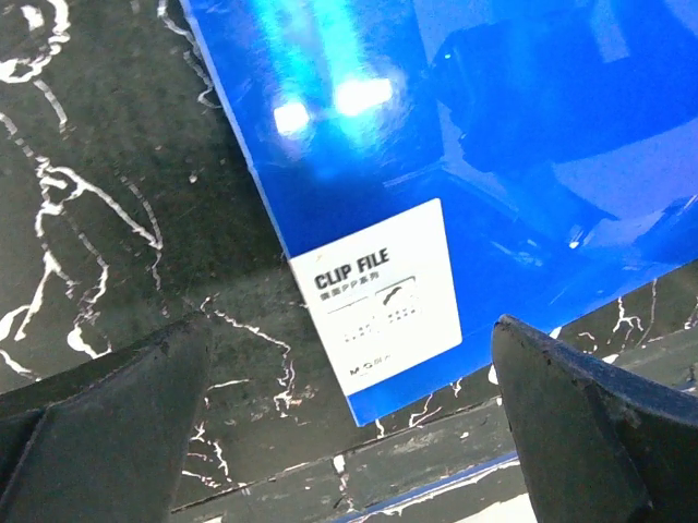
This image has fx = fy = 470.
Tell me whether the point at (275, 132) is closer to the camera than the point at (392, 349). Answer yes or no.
yes

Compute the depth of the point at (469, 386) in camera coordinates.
24.4 centimetres

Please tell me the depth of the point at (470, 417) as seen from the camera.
26.4 centimetres

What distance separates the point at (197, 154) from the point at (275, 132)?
2.5 centimetres

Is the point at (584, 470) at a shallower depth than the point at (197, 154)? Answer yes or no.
yes

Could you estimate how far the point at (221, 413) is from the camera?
20.5 centimetres

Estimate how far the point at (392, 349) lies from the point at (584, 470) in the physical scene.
9.9 centimetres

